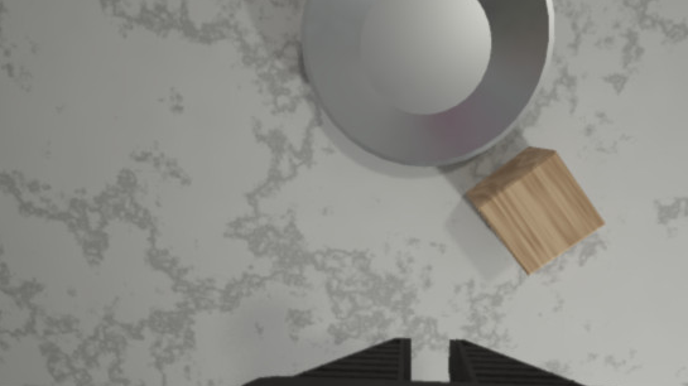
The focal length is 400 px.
The left-right offset of the block with respect to the end effector is sixty-three millimetres to the right.
The left-right offset of the spot at pixel 106,351 with respect to the end effector is two hundred forty-seven millimetres to the left.
The left-right offset of the spot at pixel 429,178 with respect to the end effector is six millimetres to the right.
For pointing at the plate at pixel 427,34, the required shift in the wrist image is up.
Ignoring sideways offset, the plate is ahead of the fingertips along the tool axis by one hundred thirty-four millimetres.
In the gripper's camera frame, the direction toward the block is up.
Only counting the approach direction, the block is forward of the fingertip plane by eighty-two millimetres.
